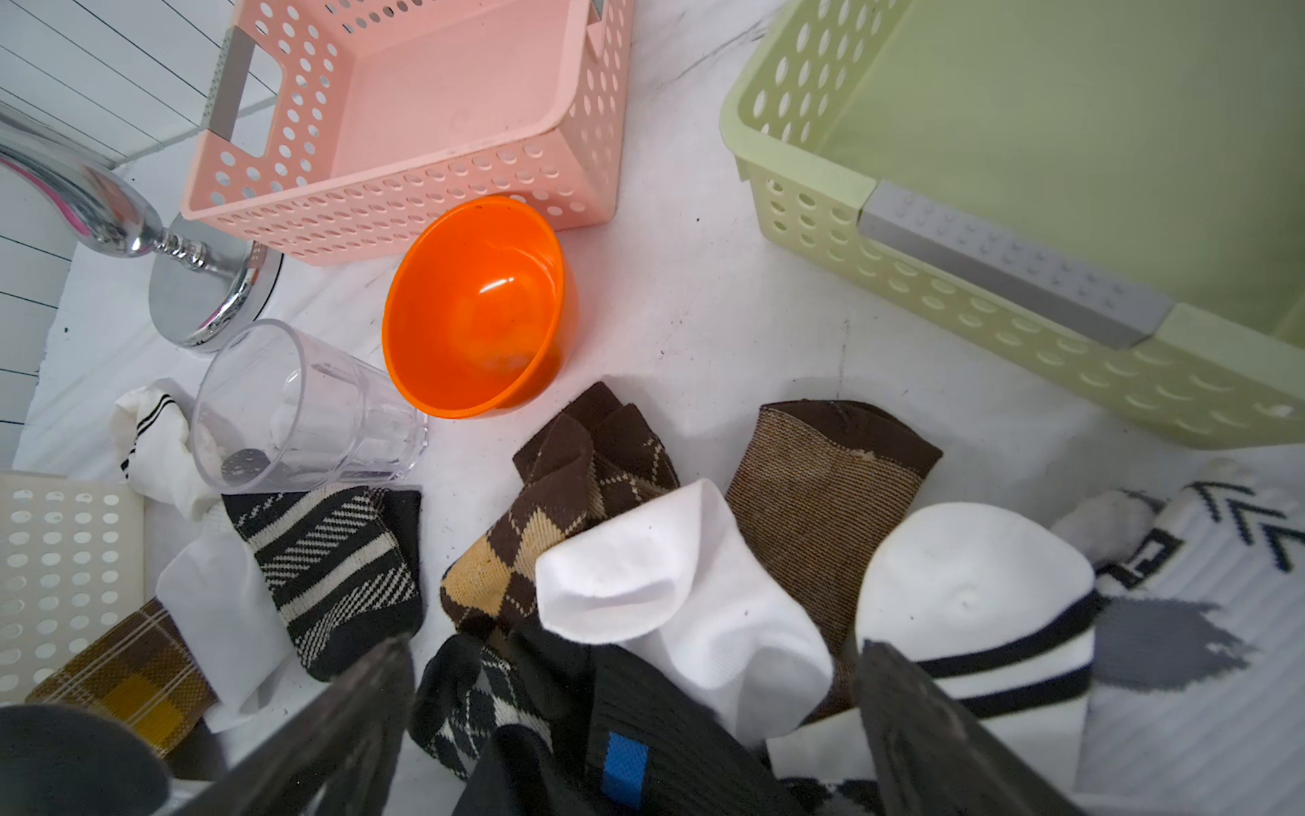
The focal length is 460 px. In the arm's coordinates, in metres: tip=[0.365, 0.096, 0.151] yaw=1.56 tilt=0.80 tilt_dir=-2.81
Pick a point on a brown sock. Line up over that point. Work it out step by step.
Brown sock: at (614, 451)
Spot straight below the gripper: (704, 620)
Gap right in the image ≈ -0.051 m
Gap up in the image ≈ 0.065 m
Image right, in the arm's axes = (cos(yaw), sin(yaw)) = (cos(1.56), sin(1.56)) = (0.011, 1.000)
Image up, in the arm's axes = (-sin(yaw), cos(yaw)) = (-1.000, 0.011)
Move = gap right * image right + gap up * image up = -0.051 * (0.011, 1.000) + 0.065 * (-1.000, 0.011) = (-0.066, -0.050) m
Target = tip + move = (0.365, 0.096) + (-0.066, -0.050) = (0.299, 0.046) m
Length of the move = sqrt((-0.066)^2 + (-0.050)^2) = 0.083 m
Lined up to begin with (within 0.02 m)? 0.083 >= 0.02, so no
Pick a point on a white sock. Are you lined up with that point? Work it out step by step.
White sock: at (659, 582)
Spot straight below the gripper: (704, 620)
Gap right in the image ≈ -0.018 m
Gap up in the image ≈ 0.011 m
Image right, in the arm's axes = (cos(yaw), sin(yaw)) = (cos(1.56), sin(1.56)) = (0.011, 1.000)
Image up, in the arm's axes = (-sin(yaw), cos(yaw)) = (-1.000, 0.011)
Move = gap right * image right + gap up * image up = -0.018 * (0.011, 1.000) + 0.011 * (-1.000, 0.011) = (-0.011, -0.018) m
Target = tip + move = (0.365, 0.096) + (-0.011, -0.018) = (0.354, 0.078) m
Length of the move = sqrt((-0.011)^2 + (-0.018)^2) = 0.021 m
Lined up (within 0.02 m)? 0.021 >= 0.02, so no
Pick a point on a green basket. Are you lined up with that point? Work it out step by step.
Green basket: at (1098, 131)
Spot straight below the gripper: (704, 620)
Gap right in the image ≈ 0.171 m
Gap up in the image ≈ 0.185 m
Image right, in the arm's axes = (cos(yaw), sin(yaw)) = (cos(1.56), sin(1.56)) = (0.011, 1.000)
Image up, in the arm's axes = (-sin(yaw), cos(yaw)) = (-1.000, 0.011)
Move = gap right * image right + gap up * image up = 0.171 * (0.011, 1.000) + 0.185 * (-1.000, 0.011) = (-0.183, 0.173) m
Target = tip + move = (0.365, 0.096) + (-0.183, 0.173) = (0.182, 0.269) m
Length of the move = sqrt((-0.183)^2 + 0.173^2) = 0.252 m
Lined up (within 0.02 m)? 0.252 >= 0.02, so no
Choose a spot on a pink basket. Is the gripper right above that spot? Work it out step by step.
Pink basket: at (442, 103)
Spot straight below the gripper: (704, 620)
Gap right in the image ≈ -0.202 m
Gap up in the image ≈ 0.332 m
Image right, in the arm's axes = (cos(yaw), sin(yaw)) = (cos(1.56), sin(1.56)) = (0.011, 1.000)
Image up, in the arm's axes = (-sin(yaw), cos(yaw)) = (-1.000, 0.011)
Move = gap right * image right + gap up * image up = -0.202 * (0.011, 1.000) + 0.332 * (-1.000, 0.011) = (-0.334, -0.198) m
Target = tip + move = (0.365, 0.096) + (-0.334, -0.198) = (0.031, -0.102) m
Length of the move = sqrt((-0.334)^2 + (-0.198)^2) = 0.388 m
Lined up (within 0.02 m)? 0.388 >= 0.02, so no
